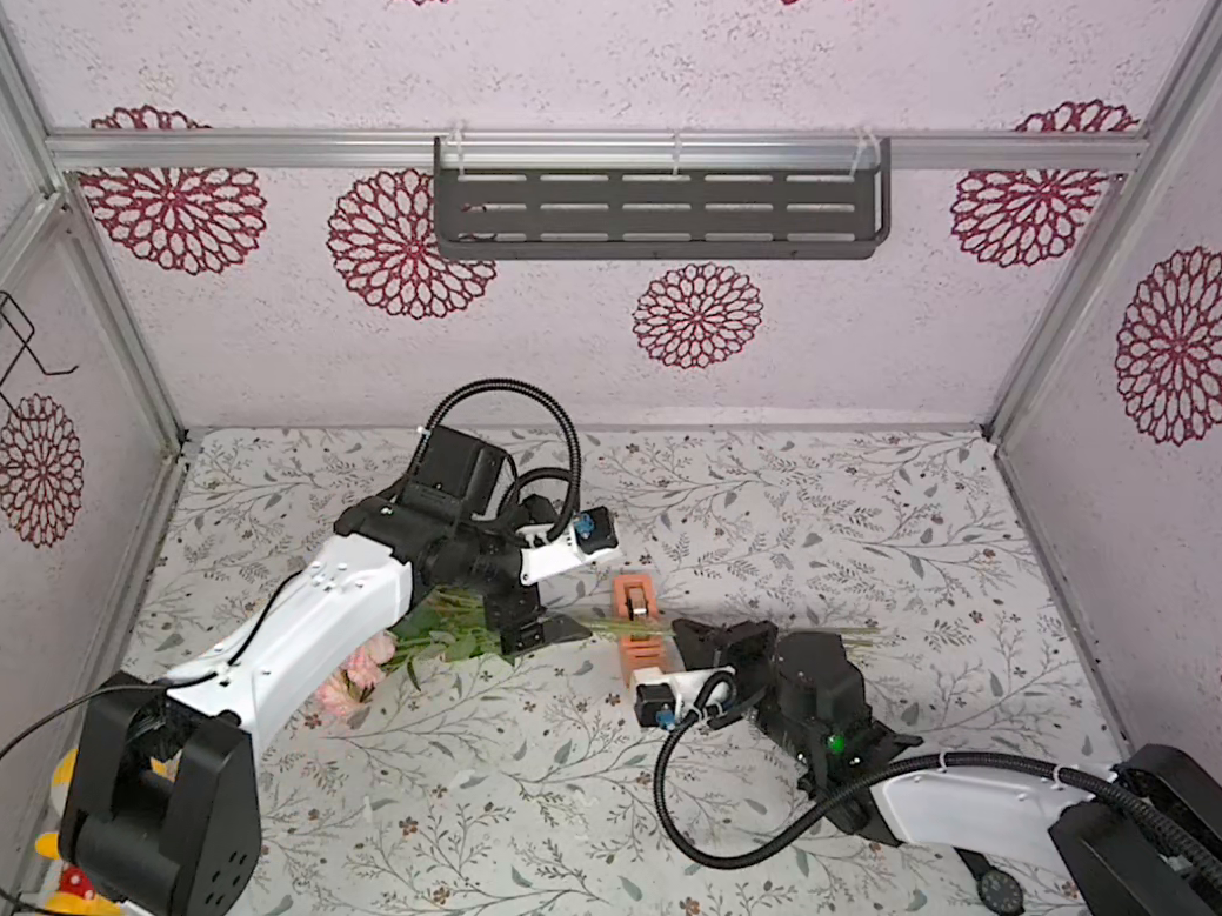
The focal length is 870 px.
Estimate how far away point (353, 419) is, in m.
1.259
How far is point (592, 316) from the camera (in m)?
1.144
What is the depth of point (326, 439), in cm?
123.1
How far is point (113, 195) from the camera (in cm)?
100.1
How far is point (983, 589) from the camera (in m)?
1.072
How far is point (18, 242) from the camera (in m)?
0.902
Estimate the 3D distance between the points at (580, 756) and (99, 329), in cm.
79.0
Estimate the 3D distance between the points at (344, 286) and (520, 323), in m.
0.229
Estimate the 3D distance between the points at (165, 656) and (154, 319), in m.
0.440
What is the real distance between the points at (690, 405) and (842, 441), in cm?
21.8
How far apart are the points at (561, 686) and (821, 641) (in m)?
0.358
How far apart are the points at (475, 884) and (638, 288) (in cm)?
72.8
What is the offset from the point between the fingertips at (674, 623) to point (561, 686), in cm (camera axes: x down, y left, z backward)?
8.3, 11.3, -9.9
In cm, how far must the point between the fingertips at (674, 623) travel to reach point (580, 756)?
18.1
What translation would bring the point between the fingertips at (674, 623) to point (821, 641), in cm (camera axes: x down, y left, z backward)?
-0.8, -9.3, 17.9
